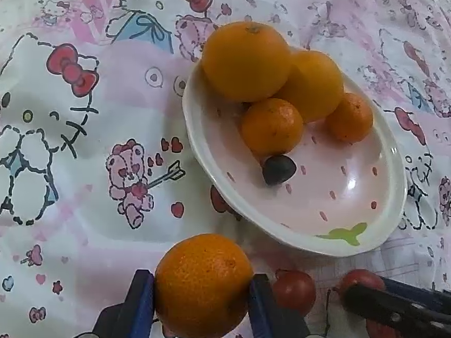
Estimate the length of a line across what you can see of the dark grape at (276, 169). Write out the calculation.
Physical span ≈ 2.4 cm
Edges: (263, 177), (293, 161)
Span in the image = sqrt((293 - 263)^2 + (177 - 161)^2) = 34 px
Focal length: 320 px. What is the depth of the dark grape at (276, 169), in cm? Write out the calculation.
Depth = focal length * physical span / span in the image = 320 * 2.4 / 34 = 22.6 cm
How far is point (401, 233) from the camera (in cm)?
23.2
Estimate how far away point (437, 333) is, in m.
0.105
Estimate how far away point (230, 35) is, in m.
0.188
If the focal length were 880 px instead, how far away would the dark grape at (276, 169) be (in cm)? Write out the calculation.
Depth = focal length * physical span / span in the image = 880 * 2.4 / 34 = 62.1 cm
